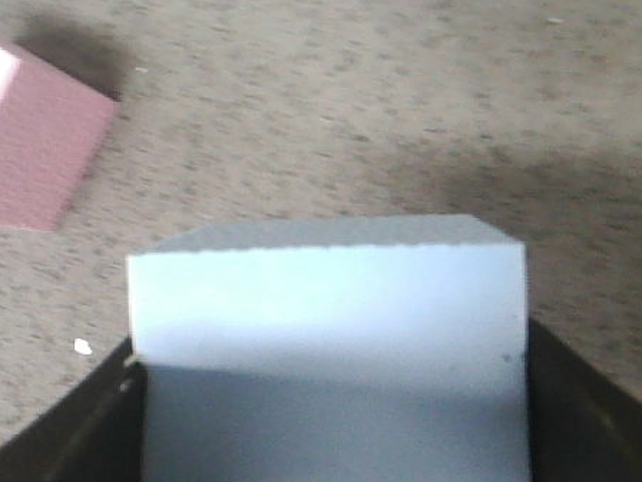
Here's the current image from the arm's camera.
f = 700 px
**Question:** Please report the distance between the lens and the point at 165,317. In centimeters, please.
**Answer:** About 10.9 cm.

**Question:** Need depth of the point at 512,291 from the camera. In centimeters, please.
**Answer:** I'd estimate 10.6 cm.

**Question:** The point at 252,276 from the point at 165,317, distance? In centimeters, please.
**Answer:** Around 1.5 cm.

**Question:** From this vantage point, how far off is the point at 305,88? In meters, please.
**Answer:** Somewhere near 0.264 m.

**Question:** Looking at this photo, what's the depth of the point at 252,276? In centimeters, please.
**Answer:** 10.8 cm.

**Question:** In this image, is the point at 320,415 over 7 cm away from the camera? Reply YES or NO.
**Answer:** YES.

